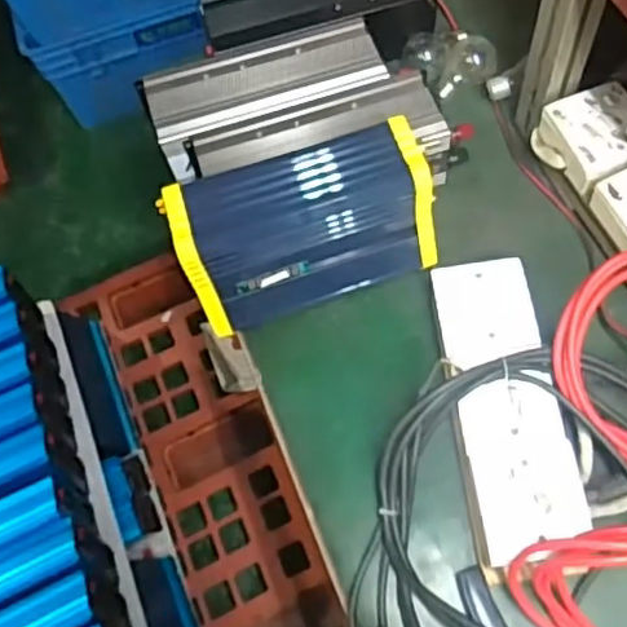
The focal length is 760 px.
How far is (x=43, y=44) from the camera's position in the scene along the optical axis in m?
1.571

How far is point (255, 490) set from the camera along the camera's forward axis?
4.589 feet

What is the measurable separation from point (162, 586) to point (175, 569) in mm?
62

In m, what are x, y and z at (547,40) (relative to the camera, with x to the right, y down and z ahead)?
(0.217, -0.252, 0.662)

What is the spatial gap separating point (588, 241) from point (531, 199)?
75 mm

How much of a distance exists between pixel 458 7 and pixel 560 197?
0.311 meters

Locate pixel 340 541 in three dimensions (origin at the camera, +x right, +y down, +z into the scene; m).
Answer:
(0.027, 0.194, 0.700)

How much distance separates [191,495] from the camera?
141.7 centimetres

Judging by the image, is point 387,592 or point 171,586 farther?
point 171,586

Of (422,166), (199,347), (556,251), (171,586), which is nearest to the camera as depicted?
(422,166)

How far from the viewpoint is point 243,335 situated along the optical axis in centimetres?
76.9

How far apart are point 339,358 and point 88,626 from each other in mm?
546

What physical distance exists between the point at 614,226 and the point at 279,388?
1.163 ft

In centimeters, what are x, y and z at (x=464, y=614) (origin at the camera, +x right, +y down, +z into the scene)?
(12.8, 24.5, 66.2)

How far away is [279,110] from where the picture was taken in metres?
0.764

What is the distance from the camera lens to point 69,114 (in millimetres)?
1760

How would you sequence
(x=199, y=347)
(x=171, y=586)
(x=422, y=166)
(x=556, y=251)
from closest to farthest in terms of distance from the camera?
1. (x=422, y=166)
2. (x=556, y=251)
3. (x=171, y=586)
4. (x=199, y=347)

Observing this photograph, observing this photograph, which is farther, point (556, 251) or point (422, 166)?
point (556, 251)

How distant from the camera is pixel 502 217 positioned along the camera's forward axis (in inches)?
31.41

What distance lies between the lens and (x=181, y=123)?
0.761m

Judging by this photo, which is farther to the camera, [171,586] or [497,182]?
[171,586]

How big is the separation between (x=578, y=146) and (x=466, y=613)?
424mm

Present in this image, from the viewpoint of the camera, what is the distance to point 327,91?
2.505ft
